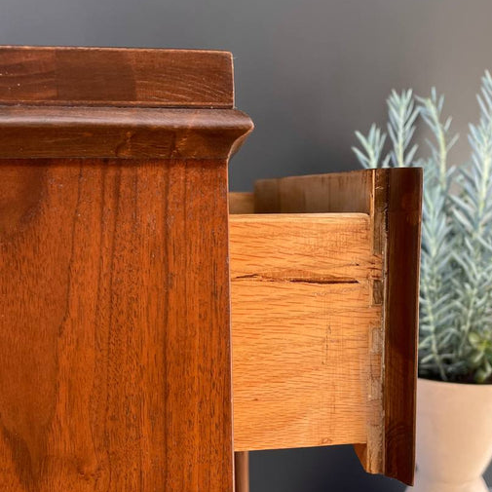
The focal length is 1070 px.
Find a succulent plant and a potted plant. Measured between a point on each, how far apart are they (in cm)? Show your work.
Succulent plant: at (459, 228), depth ≈ 216.1 cm
Potted plant: at (459, 363), depth ≈ 214.0 cm
Difference in the image plane ≈ 27.3 cm
Depth difference = 216.1 - 214.0 = 2.1 cm
Straight-line distance = sqrt(difference in the image plane^2 + depth difference^2) = sqrt(27.3^2 + 2.1^2) = 27.4 cm
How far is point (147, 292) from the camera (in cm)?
97.4
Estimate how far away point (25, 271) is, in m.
0.958
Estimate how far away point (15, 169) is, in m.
0.948
